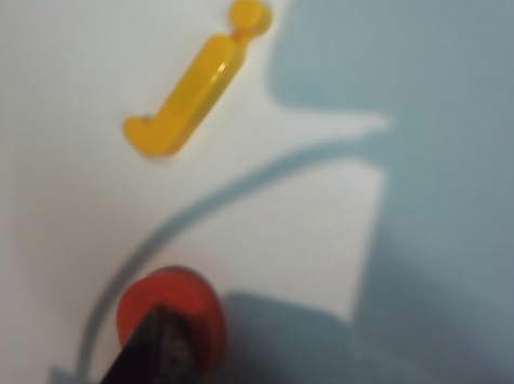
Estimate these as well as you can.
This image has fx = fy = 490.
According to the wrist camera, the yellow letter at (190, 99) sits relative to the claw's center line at 0.04 m up.
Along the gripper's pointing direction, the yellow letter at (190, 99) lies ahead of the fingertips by 0.03 m.
